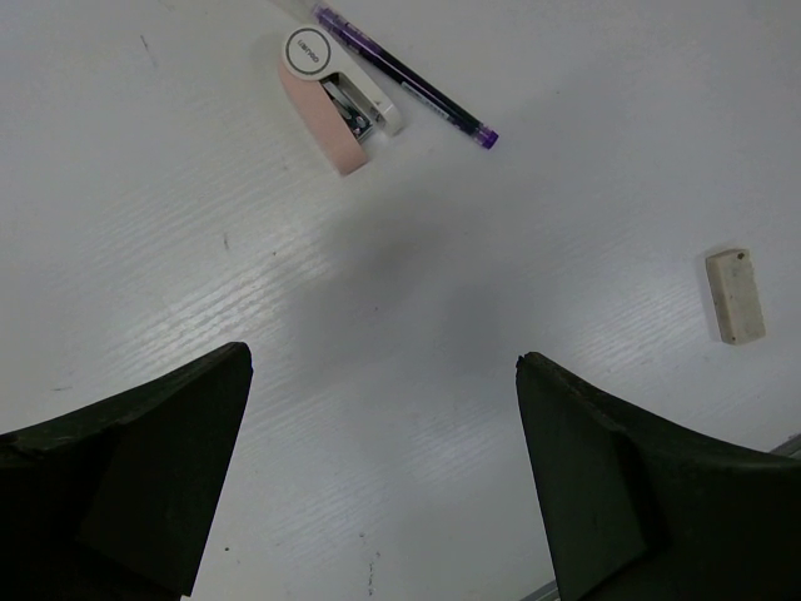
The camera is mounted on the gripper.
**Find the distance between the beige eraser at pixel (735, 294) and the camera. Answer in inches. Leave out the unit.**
11.1

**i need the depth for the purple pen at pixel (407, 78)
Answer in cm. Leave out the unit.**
25.5

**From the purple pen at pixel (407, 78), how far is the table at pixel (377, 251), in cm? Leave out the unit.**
9.1

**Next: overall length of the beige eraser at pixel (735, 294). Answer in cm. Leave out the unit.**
5.6

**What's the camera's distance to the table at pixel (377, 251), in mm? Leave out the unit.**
268

